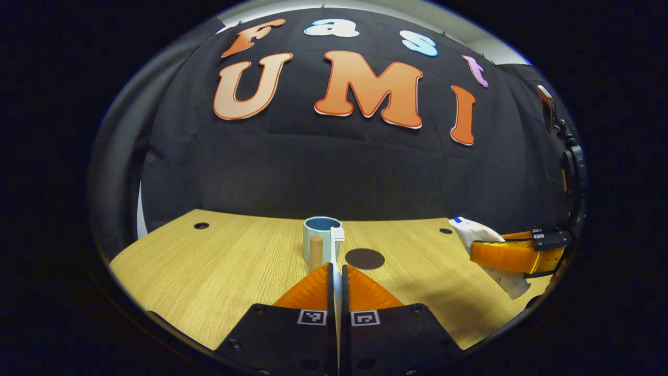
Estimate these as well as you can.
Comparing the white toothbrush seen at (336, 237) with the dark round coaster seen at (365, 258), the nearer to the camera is the white toothbrush.
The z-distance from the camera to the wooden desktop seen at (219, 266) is 26.0 centimetres.
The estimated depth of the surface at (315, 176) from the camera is 54.5 centimetres.
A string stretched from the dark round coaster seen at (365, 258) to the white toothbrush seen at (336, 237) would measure 23.8 centimetres.
